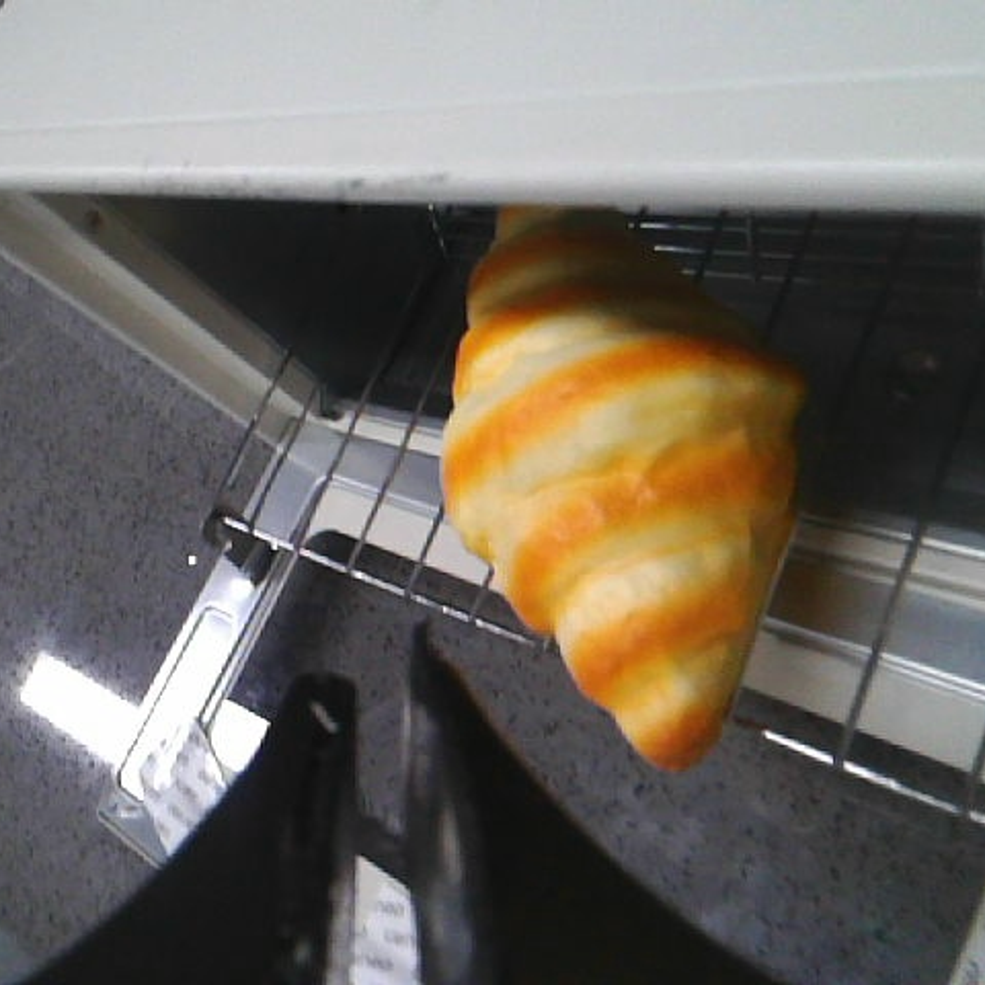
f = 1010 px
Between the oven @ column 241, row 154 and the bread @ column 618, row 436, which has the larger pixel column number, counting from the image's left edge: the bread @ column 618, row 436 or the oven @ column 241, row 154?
the bread

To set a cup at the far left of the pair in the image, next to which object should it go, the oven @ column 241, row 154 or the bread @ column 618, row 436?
the oven

